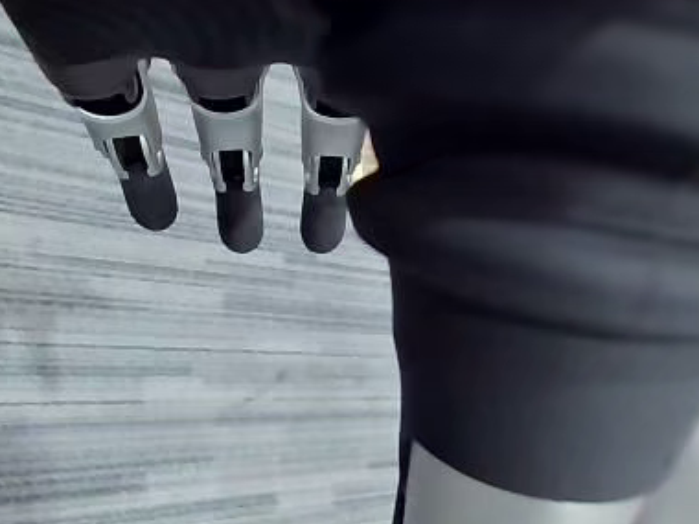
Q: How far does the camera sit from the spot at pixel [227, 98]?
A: Around 136 millimetres.
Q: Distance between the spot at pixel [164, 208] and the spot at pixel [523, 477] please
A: Around 147 millimetres.
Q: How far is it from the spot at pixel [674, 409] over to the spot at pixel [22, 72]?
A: Around 704 millimetres.
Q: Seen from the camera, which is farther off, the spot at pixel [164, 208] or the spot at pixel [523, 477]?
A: The spot at pixel [164, 208].
